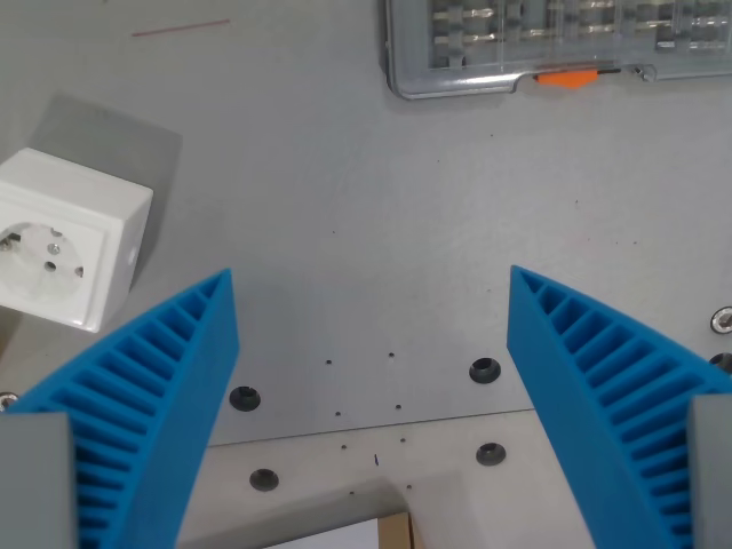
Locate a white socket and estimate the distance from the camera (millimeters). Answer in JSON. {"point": [63, 240], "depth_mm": 321}
